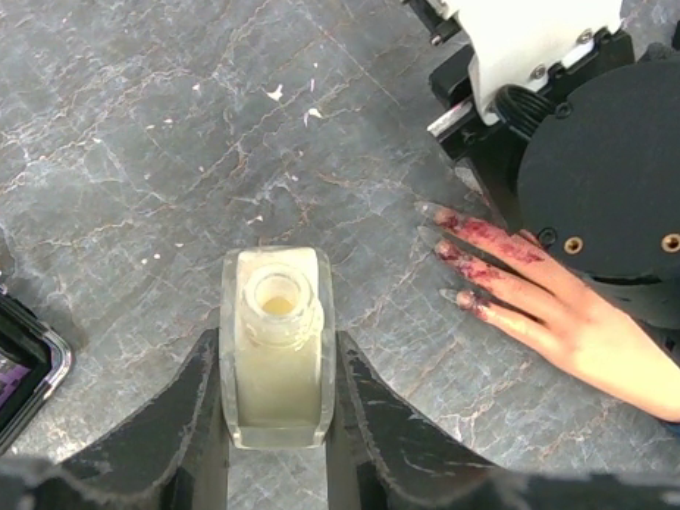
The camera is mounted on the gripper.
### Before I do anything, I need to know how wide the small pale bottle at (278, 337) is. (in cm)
2.2 cm

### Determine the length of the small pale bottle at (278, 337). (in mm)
40 mm

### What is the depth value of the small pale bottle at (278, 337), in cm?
11.7 cm

